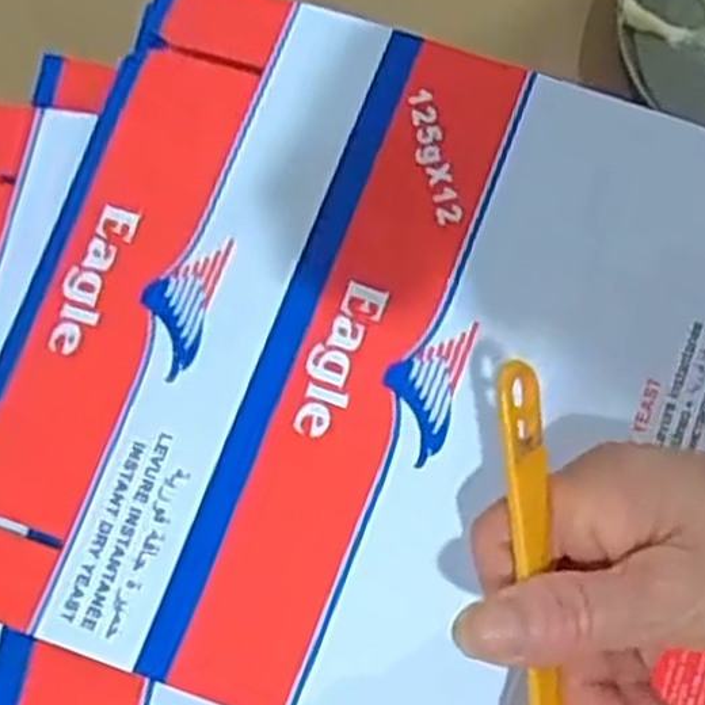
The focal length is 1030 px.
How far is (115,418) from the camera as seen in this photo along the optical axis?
35.7 centimetres

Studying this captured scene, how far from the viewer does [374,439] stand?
0.338m

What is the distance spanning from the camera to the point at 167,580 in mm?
336

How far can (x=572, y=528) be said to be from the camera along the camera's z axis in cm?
26.0

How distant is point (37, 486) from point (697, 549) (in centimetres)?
22.1

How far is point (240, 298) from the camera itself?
0.359m

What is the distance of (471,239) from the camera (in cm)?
35.0

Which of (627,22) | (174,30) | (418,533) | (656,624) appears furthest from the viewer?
(627,22)

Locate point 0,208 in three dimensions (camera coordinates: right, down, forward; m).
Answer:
(-0.121, -0.048, 0.399)

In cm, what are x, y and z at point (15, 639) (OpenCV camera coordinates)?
(-10.7, 9.3, 34.1)

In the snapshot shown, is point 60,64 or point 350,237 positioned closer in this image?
point 350,237

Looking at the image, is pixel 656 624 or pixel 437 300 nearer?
pixel 656 624

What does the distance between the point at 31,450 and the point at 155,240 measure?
82 mm

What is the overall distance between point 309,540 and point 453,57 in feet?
0.570

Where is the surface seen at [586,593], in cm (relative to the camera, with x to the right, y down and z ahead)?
(5.8, 6.0, 24.7)

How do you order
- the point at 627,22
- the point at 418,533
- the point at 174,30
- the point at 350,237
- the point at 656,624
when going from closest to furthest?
the point at 656,624 → the point at 418,533 → the point at 350,237 → the point at 174,30 → the point at 627,22

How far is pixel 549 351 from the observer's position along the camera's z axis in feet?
1.111

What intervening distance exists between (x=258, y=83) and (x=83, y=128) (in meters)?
0.069

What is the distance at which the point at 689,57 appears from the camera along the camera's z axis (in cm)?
44.0

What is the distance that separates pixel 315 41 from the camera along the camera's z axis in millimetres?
383

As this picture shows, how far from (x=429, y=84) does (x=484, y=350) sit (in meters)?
0.097

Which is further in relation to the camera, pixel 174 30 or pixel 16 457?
pixel 174 30

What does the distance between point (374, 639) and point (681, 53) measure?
0.281 m
